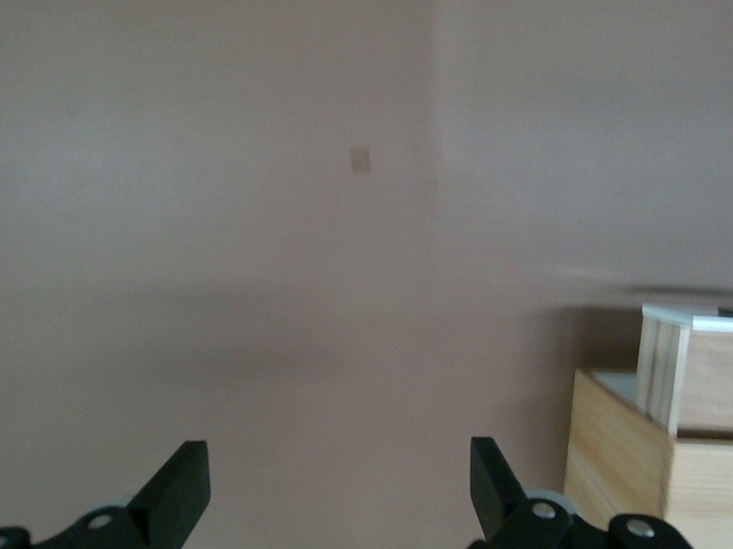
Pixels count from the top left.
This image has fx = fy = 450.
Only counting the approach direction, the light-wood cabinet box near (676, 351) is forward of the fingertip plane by 243 millimetres.
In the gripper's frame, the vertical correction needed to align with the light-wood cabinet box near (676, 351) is 26 millimetres down.
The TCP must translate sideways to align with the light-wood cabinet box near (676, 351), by 294 millimetres right.
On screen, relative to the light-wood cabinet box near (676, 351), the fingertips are lower.
